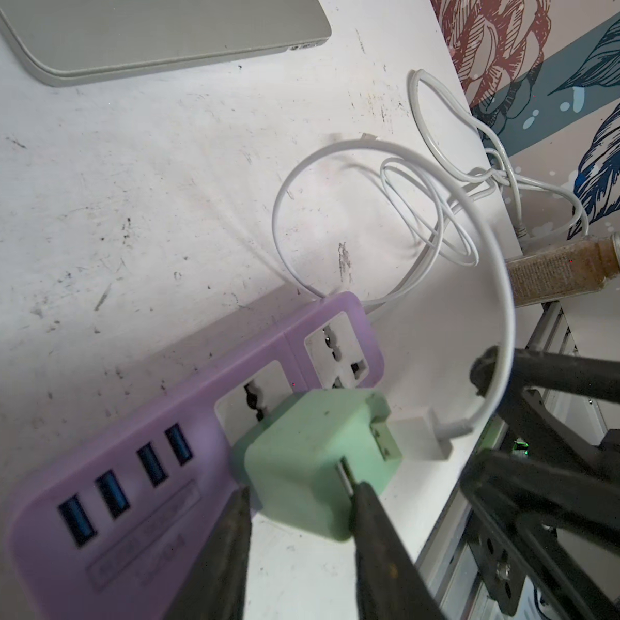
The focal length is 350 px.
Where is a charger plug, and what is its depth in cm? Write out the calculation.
Position in the image: (324, 427)
Edges: (264, 513), (389, 409)
Size in pixels = sqrt((389 - 264)^2 + (513 - 409)^2) = 163 px
True size: about 5.1 cm
Depth = focal length * true size / size in pixels = 350 * 5.1 / 163 = 11.0 cm
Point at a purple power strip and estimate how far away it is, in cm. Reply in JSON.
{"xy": [97, 564], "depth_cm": 9.4}
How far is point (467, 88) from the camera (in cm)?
52.0
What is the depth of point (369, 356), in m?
0.18
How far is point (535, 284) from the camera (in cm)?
36.8
